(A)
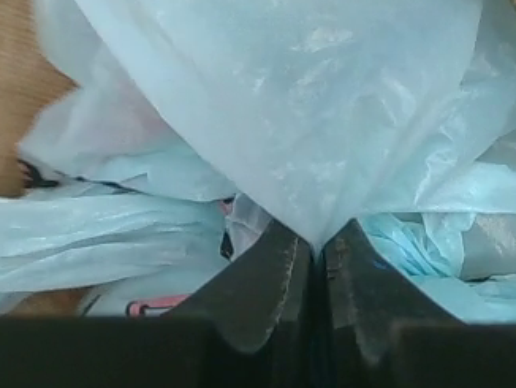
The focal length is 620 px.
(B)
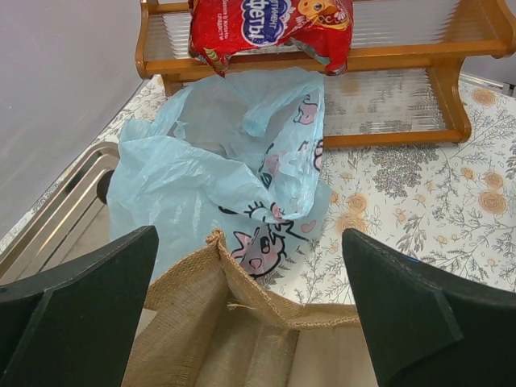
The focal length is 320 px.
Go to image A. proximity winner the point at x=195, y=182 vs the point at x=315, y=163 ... the point at x=315, y=163
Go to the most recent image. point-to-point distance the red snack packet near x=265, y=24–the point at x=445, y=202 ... 36.9 cm
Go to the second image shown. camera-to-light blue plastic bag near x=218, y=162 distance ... 32.9 cm
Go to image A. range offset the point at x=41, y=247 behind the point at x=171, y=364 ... 13.0 cm
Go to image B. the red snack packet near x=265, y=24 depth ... 35.0 cm
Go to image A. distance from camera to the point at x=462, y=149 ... 14.4 cm
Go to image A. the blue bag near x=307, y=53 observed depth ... 14.3 cm
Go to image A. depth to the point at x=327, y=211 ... 12.6 cm
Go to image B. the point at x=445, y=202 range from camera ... 47.9 cm
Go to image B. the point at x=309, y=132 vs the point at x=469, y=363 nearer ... the point at x=469, y=363
